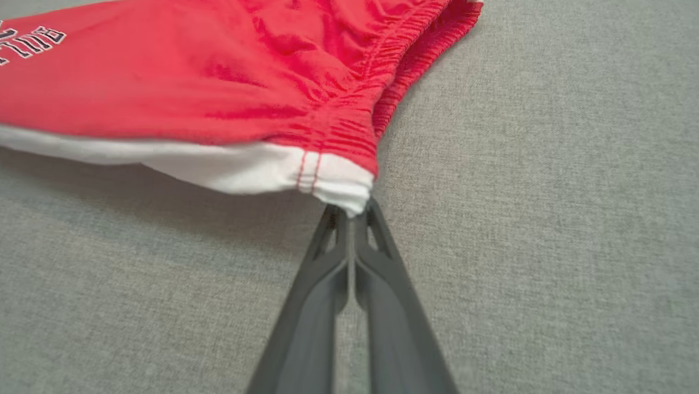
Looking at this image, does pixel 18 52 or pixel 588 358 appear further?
pixel 18 52

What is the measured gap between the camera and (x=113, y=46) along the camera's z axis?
7.48 inches

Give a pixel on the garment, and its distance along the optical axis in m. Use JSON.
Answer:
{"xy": [201, 62], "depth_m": 0.182}

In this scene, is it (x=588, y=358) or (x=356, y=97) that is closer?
(x=588, y=358)

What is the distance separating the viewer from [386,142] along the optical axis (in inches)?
6.76

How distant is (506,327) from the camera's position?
0.128m

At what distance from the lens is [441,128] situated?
174 millimetres

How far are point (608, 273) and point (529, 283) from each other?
0.029 metres

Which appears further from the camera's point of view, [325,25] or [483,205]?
[325,25]

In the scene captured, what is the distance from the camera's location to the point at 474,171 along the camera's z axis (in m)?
0.160

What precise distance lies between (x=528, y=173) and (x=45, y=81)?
22.6 centimetres

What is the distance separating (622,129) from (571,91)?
3.0 cm

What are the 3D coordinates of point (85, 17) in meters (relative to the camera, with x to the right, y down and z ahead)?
(-0.166, -0.113, 0.210)

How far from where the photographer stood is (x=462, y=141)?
0.554 feet

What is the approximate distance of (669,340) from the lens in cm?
12.0

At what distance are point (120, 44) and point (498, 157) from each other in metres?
0.210

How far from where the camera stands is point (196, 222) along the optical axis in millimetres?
159

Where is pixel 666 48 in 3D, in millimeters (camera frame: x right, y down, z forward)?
(179, -84, 196)
